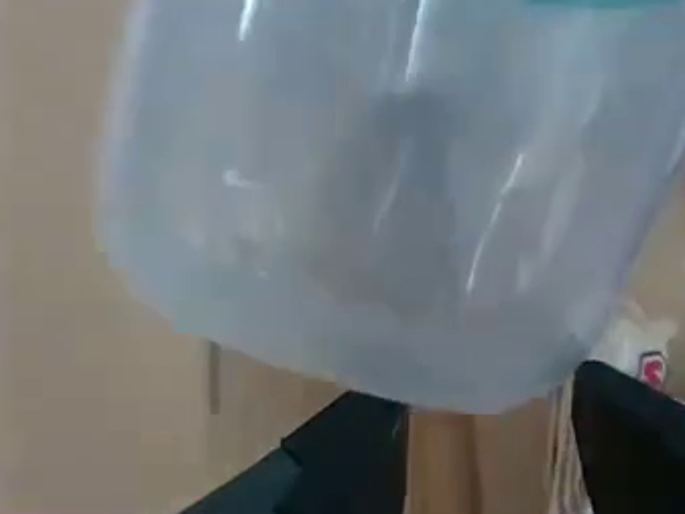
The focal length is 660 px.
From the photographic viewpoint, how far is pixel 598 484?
0.290 ft

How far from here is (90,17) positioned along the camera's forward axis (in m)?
0.17

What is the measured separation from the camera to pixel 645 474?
0.242ft

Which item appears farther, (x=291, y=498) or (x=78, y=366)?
(x=78, y=366)

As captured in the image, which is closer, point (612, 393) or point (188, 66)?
point (612, 393)

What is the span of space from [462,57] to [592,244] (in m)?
0.05

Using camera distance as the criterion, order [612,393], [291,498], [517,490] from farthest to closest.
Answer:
[517,490] → [612,393] → [291,498]

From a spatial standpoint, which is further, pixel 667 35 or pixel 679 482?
pixel 667 35

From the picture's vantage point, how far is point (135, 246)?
0.16 meters

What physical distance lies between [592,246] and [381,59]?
2.61 inches

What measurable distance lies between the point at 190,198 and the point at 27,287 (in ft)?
0.14

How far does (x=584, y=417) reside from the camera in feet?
0.31

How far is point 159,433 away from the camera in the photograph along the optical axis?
0.15m

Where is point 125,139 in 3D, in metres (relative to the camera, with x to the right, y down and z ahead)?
(-0.049, -0.027, 0.161)

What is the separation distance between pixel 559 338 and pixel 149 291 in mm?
94

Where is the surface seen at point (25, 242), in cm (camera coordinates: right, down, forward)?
(-7.2, -0.3, 16.3)

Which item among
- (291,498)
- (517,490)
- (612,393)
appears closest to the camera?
(291,498)

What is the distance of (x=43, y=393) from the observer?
157 millimetres

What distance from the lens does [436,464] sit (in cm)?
14.2

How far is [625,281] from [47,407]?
13.5 centimetres

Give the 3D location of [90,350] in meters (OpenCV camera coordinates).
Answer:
(-0.057, 0.022, 0.159)

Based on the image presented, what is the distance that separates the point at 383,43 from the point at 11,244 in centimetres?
9.8

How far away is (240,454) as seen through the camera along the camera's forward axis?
0.504 ft
